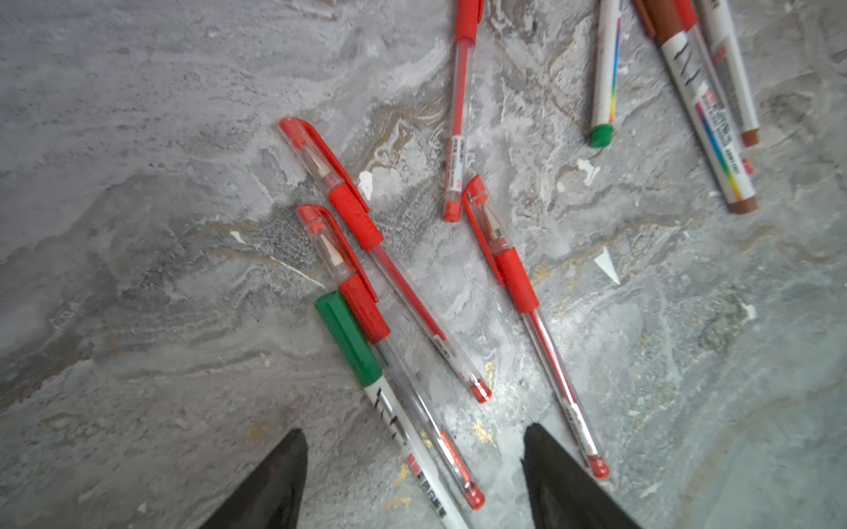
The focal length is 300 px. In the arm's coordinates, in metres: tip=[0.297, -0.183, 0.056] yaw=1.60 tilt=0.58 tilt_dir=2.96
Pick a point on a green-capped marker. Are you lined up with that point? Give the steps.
Green-capped marker: at (398, 426)
Going straight down, the gripper lands at: (404, 396)
Error right in the image ≈ -0.003 m
Error up in the image ≈ -0.010 m
Image right, in the arm's axes = (cos(yaw), sin(yaw)) = (cos(1.60), sin(1.60)) = (-0.029, 1.000)
Image up, in the arm's axes = (-sin(yaw), cos(yaw)) = (-1.000, -0.029)
Move = error right × image right + error up × image up = -0.003 × (-0.029, 1.000) + (-0.010) × (-1.000, -0.029) = (0.010, -0.003) m
Goal = tip + move = (0.297, -0.183) + (0.010, -0.003) = (0.307, -0.186) m
Length of the move = √(0.010² + (-0.003)²) = 0.010 m
Lined up (within 0.02 m)? 0.010 < 0.02, so yes
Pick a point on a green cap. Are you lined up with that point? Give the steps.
Green cap: at (349, 338)
Going straight down, the gripper lands at: (404, 396)
Error right in the image ≈ -0.025 m
Error up in the image ≈ 0.026 m
Image right, in the arm's axes = (cos(yaw), sin(yaw)) = (cos(1.60), sin(1.60)) = (-0.029, 1.000)
Image up, in the arm's axes = (-sin(yaw), cos(yaw)) = (-1.000, -0.029)
Move = error right × image right + error up × image up = -0.025 × (-0.029, 1.000) + 0.026 × (-1.000, -0.029) = (-0.025, -0.026) m
Goal = tip + move = (0.297, -0.183) + (-0.025, -0.026) = (0.272, -0.209) m
Length of the move = √((-0.025)² + (-0.026)²) = 0.036 m
Lined up (within 0.02 m)? 0.036 ≥ 0.02, so no
